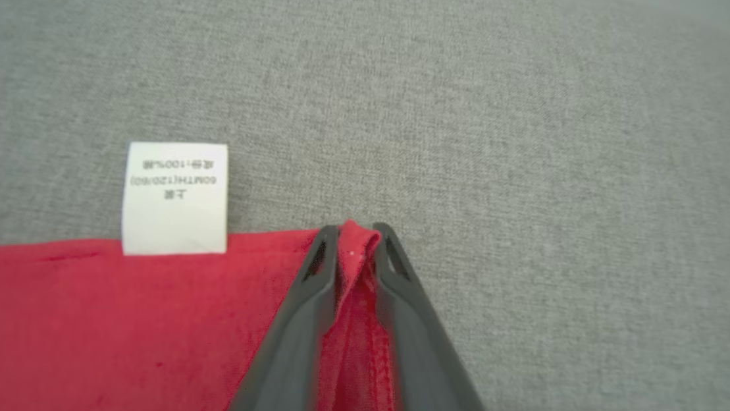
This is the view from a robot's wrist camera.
the spot at (440, 31) camera distance: 15 centimetres
camera depth of the spot at (47, 142): 10 centimetres
the spot at (287, 129) depth value: 12 centimetres
lens-to-spot at (611, 178) distance: 14 centimetres
point-to-point distance the spot at (47, 142)–the spot at (440, 31): 16 centimetres
